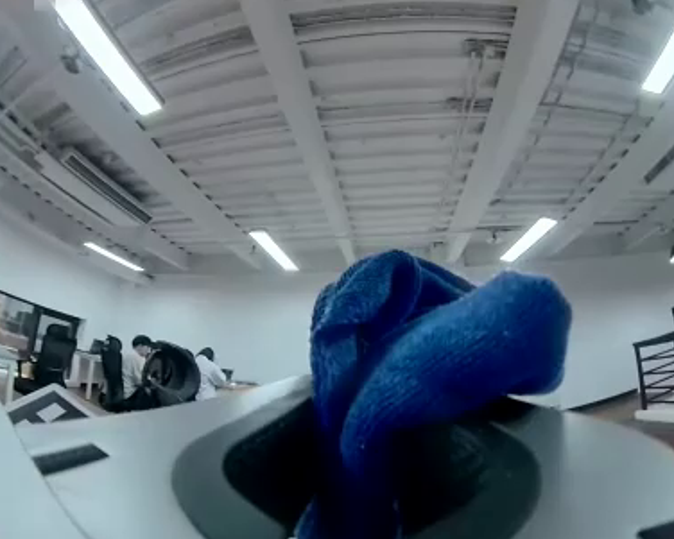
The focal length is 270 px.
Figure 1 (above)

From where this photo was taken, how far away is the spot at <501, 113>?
152 centimeters.
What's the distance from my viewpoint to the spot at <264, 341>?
393 centimeters.
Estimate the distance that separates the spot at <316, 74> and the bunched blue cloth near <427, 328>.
200 centimeters.
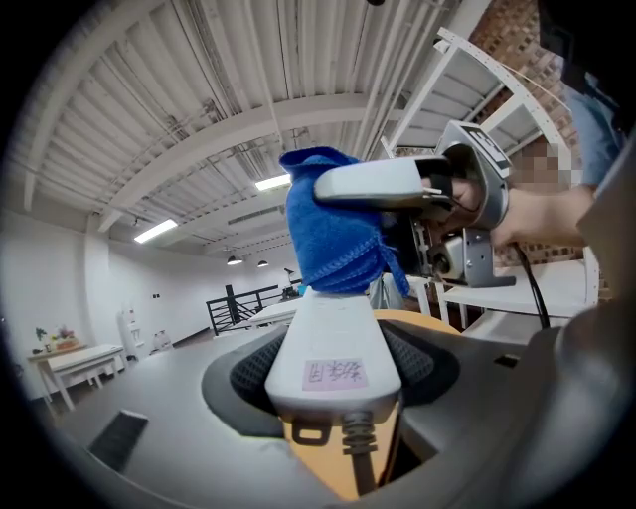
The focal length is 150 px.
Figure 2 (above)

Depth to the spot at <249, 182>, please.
241 centimeters.
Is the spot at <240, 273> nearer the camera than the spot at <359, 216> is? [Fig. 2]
No.
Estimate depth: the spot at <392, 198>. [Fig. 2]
8 centimeters.
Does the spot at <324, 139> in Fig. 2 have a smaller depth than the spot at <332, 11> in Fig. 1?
No.
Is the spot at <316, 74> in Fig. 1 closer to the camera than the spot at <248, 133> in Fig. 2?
No.
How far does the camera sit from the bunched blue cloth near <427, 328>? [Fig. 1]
8 centimeters.
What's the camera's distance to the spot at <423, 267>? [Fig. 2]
11 centimeters.
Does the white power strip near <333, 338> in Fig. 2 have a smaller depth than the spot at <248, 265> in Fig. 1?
Yes.
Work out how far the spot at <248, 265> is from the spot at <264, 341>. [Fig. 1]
123 centimeters.
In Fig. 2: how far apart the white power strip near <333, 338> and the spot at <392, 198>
9 centimeters.
